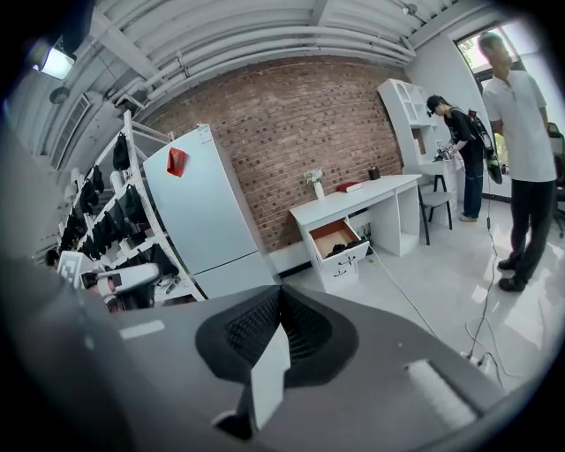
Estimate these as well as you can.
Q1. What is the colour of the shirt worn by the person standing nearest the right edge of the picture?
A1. The shirt is white.

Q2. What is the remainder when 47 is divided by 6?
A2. The remainder is 5.

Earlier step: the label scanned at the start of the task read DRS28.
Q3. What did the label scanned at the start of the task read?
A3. DRS28.

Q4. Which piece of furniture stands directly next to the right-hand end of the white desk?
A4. A grey chair.

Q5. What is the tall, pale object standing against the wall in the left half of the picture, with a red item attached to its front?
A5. It is a refrigerator.

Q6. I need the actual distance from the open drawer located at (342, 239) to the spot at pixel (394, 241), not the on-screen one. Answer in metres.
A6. From the open drawer located at (342, 239) to the spot at pixel (394, 241) it is 0.704 m.

